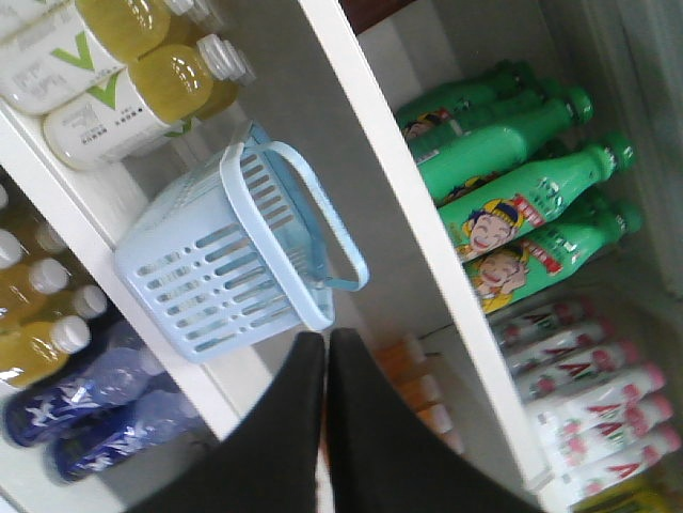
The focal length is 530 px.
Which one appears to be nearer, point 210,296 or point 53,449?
point 210,296

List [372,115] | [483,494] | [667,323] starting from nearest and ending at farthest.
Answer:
1. [483,494]
2. [372,115]
3. [667,323]

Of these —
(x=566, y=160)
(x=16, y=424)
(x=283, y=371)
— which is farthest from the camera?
(x=16, y=424)

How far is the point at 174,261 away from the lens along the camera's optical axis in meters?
0.482

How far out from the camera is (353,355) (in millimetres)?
102

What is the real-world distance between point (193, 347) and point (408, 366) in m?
0.455

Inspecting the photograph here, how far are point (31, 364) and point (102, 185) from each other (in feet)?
0.698

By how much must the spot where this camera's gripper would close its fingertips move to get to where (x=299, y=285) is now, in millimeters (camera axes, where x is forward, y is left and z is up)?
(357, 27, -16)

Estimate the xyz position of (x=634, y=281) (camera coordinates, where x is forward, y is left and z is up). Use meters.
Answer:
(0.862, -0.493, -0.074)

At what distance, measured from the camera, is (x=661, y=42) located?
1.751ft

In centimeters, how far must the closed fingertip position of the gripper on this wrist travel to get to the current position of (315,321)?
37.7

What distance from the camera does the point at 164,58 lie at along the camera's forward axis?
470mm

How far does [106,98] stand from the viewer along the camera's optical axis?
0.468 meters

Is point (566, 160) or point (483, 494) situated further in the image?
point (566, 160)

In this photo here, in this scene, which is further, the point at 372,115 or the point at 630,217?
the point at 630,217

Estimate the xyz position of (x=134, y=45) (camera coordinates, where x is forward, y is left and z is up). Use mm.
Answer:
(457, 166, 163)

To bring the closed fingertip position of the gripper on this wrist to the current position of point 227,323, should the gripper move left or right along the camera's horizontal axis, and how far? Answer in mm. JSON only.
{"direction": "left", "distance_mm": 98}

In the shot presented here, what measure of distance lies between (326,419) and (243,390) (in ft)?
1.863

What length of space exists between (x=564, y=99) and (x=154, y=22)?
0.456 meters

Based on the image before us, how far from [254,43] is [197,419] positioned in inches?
20.94

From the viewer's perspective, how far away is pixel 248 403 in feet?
2.114

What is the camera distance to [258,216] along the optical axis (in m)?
0.449

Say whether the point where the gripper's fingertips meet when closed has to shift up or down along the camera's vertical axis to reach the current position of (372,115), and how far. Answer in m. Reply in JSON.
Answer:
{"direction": "up", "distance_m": 0.135}

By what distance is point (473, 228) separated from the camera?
54.4 centimetres

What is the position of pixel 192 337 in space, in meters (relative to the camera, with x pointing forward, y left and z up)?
(0.520, 0.133, -0.100)

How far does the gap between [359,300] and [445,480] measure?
2.925 ft

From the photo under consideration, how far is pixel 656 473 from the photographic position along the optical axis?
0.928 meters
